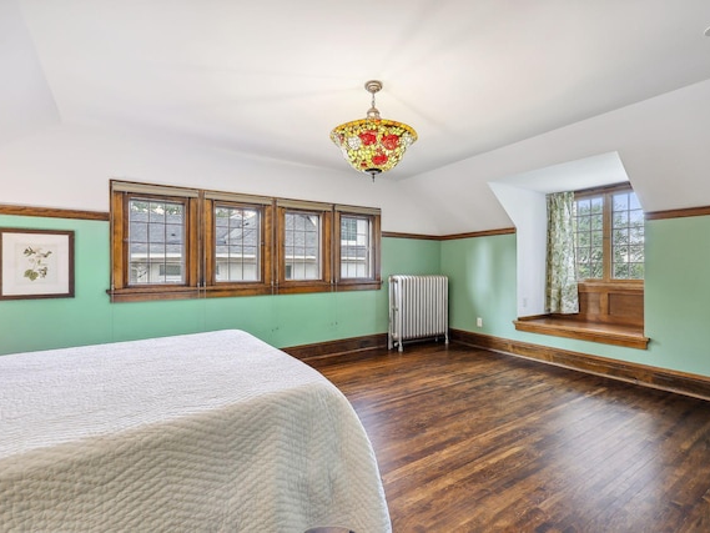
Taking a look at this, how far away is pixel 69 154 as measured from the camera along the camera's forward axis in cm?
308

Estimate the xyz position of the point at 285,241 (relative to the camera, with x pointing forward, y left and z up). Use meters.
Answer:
(4.20, 0.81, 0.29)

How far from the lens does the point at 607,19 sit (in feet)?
5.51

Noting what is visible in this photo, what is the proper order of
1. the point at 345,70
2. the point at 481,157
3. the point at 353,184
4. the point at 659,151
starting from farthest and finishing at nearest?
the point at 353,184 > the point at 481,157 > the point at 659,151 > the point at 345,70

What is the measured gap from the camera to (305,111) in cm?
277

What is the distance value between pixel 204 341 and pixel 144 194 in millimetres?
1934

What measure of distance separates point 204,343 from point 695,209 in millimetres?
4126

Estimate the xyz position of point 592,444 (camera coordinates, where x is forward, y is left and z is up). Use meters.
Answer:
(2.21, -1.51, -1.13)

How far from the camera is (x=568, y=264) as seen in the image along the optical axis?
176 inches

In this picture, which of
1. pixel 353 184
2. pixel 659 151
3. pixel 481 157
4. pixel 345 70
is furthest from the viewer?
pixel 353 184

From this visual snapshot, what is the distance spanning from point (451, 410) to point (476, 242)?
282cm

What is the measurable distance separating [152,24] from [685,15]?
257cm

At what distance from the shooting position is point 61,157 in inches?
120

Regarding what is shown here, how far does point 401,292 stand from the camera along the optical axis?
4721 mm

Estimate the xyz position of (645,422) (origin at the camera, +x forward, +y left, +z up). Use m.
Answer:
(2.51, -2.11, -1.13)

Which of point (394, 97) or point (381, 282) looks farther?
point (381, 282)

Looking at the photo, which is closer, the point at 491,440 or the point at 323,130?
the point at 491,440

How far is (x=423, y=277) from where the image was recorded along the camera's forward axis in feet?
16.2

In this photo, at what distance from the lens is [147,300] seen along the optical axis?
3.43 metres

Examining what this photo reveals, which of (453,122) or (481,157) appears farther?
(481,157)

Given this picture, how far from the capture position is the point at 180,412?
47.5 inches

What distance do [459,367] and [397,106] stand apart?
9.21ft

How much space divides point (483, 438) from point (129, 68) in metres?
3.22
